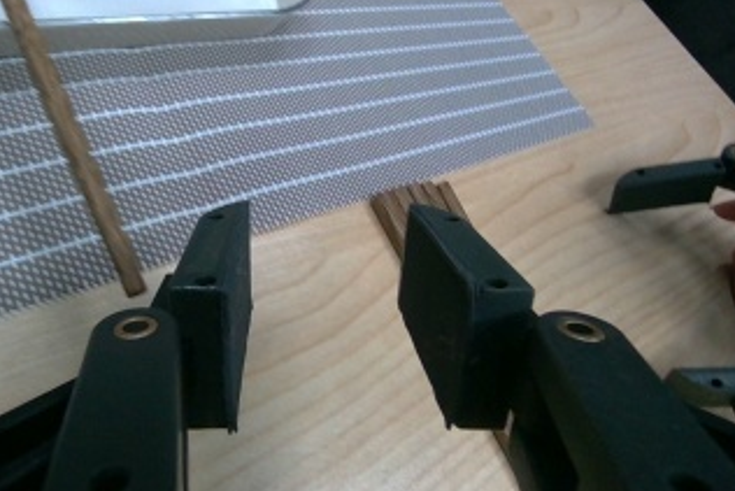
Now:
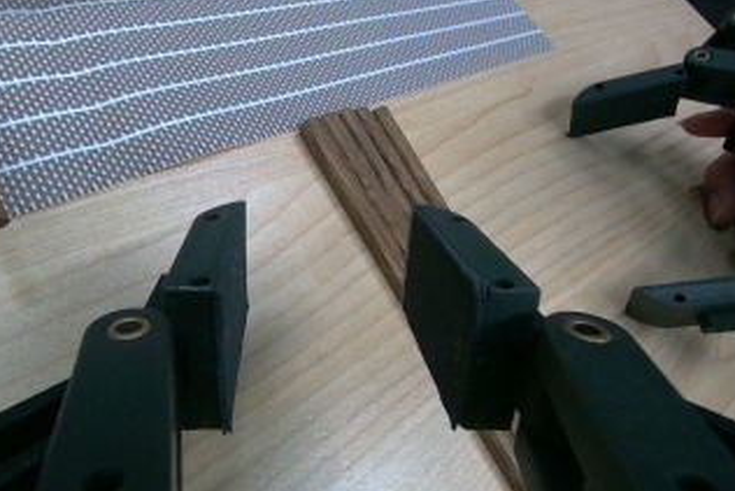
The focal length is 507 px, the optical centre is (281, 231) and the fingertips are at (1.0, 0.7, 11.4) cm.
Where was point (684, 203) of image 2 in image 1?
[713, 282]
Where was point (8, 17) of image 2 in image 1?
[120, 84]
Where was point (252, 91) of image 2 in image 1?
[329, 161]
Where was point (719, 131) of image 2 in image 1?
out of view
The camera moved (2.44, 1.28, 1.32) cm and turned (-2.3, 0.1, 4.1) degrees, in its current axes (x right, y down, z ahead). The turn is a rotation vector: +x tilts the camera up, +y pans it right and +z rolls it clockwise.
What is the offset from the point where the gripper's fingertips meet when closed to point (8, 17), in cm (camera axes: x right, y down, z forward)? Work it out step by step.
In image 1: (120, 84)
Lens distortion: small
Corrected for the turn = (120, 84) rotated by (2.3, -0.1, -4.1) degrees = (106, 74)
Parallax in x = 106 - 8 = 98 px
Pixels from centre = 106 - 281 = -175 px
Depth = (focal length · move right - pixels from centre · move ahead) / parallax = (507 · 2.44 - (-175) · 1.32) / 98 = (1237.08 - (-231)) / 98 = 1468.08 / 98 = 15.0 cm
Right of the camera = (x - centre x) · depth / focal length = (8 - 281) · 15.0 / 507 = -8.1 cm
Down from the camera = (y - centre y) · depth / focal length = (17 - 231) · 15.0 / 507 = -6.3 cm
Offset = (right, down, depth) - fingertips = (-8.1, -6.3, 15.0) - (1.0, 0.7, 11.4) = (-9.1, -7.0, 3.6) cm
Would the fingertips close on that exact spot? no
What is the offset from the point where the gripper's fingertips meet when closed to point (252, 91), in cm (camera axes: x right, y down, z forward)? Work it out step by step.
In image 1: (329, 161)
Lens distortion: small
Corrected for the turn = (329, 161) rotated by (2.3, -0.1, -4.1) degrees = (323, 137)
Parallax in x = 323 - 252 = 71 px
Pixels from centre = 323 - 281 = 42 px
Depth = (focal length · move right - pixels from centre · move ahead) / parallax = (507 · 2.44 - 42 · 1.32) / 71 = (1237.08 - 55.44) / 71 = 1181.64 / 71 = 16.6 cm
Right of the camera = (x - centre x) · depth / focal length = (252 - 281) · 16.6 / 507 = -0.9 cm
Down from the camera = (y - centre y) · depth / focal length = (91 - 231) · 16.6 / 507 = -4.6 cm
Offset = (right, down, depth) - fingertips = (-0.9, -4.6, 16.6) - (1.0, 0.7, 11.4) = (-1.9, -5.3, 5.2) cm
Would the fingertips close on that exact spot? no
